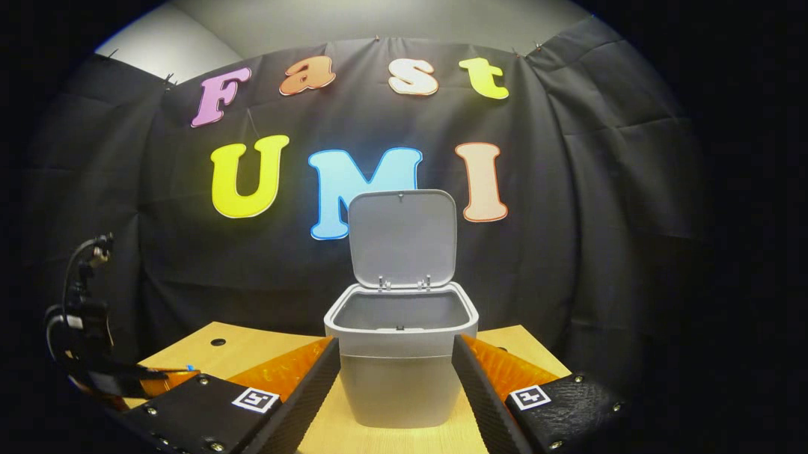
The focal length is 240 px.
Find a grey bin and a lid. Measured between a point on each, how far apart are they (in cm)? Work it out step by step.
Grey bin: at (395, 318), depth ≈ 45.9 cm
Lid: at (402, 221), depth ≈ 43.1 cm
Difference in the image plane ≈ 22.1 cm
Depth difference = 45.9 - 43.1 = 2.8 cm
Distance = √(difference in the image plane² + depth difference²) = √(22.1² + 2.8²) = 22.3 cm
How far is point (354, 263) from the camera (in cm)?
44.9
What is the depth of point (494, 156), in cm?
72.5
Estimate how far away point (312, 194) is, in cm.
66.7
